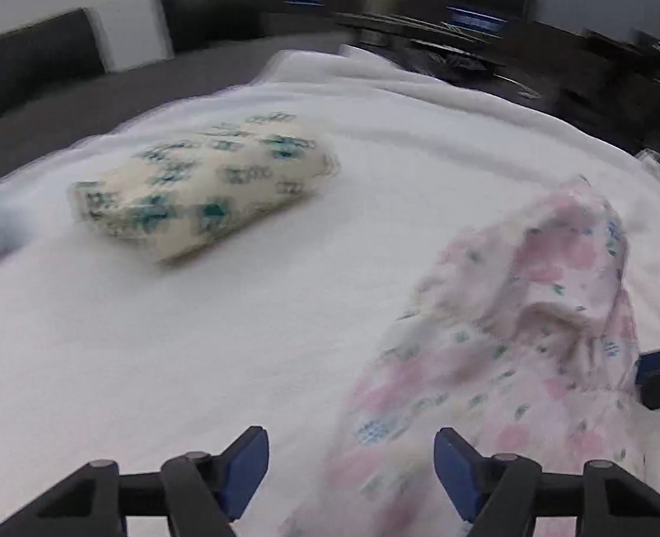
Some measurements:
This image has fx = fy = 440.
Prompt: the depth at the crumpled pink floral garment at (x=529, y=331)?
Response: ~202 mm

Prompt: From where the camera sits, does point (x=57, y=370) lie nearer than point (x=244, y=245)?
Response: Yep

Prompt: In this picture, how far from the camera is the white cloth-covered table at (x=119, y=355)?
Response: ~226 mm

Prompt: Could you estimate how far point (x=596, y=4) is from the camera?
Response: ~2869 mm

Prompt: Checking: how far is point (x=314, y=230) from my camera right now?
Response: ~334 mm

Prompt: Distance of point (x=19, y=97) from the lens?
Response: ~1107 mm

